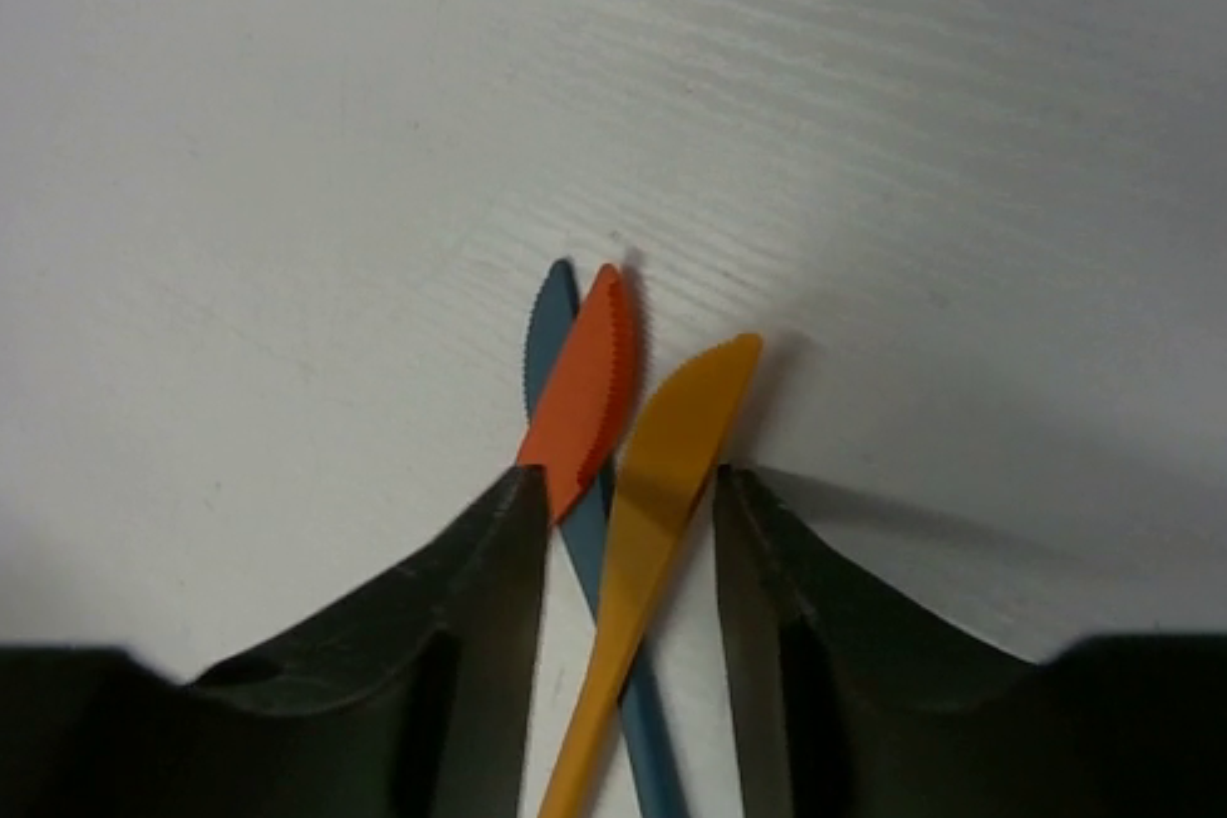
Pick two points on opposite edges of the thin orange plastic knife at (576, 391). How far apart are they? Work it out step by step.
Real span ≈ 1.5 cm
Endpoints: (548, 379), (628, 414)
Span in pixels = √((628 − 548)² + (414 − 379)²) = 87 px
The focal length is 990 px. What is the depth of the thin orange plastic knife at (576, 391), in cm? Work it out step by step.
Distance from the camera = focal length × real span ÷ span in pixels = 990 × 1.5 ÷ 87 = 17.1 cm
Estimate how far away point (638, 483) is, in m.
0.156
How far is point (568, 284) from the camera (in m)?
0.156
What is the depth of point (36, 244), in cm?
24.1
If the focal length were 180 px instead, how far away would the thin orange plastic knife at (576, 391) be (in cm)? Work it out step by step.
Distance from the camera = focal length × real span ÷ span in pixels = 180 × 1.5 ÷ 87 = 3.1 cm
